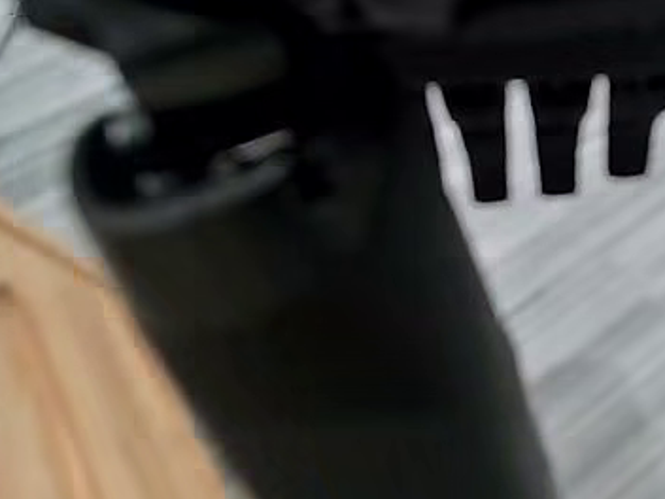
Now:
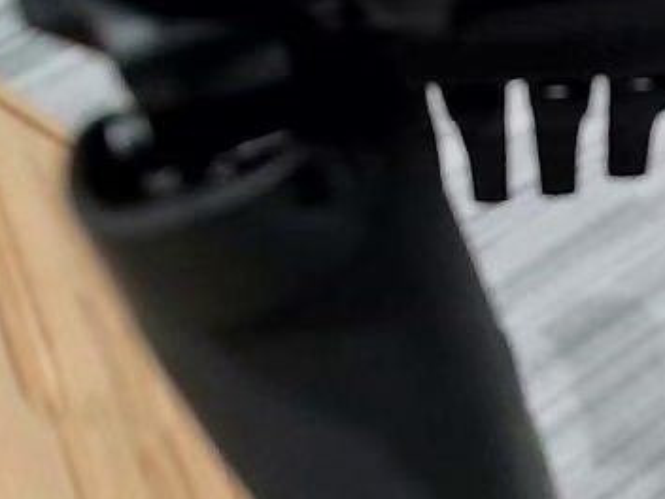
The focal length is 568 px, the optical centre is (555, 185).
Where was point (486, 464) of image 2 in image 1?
on the gripper
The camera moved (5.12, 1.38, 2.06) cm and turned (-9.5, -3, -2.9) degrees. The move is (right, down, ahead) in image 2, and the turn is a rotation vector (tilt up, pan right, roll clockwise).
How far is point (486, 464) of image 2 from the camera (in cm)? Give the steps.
Same point in image 1: it moves with the camera, so can't triangulate
Depth by eye ≈ 9.7 cm
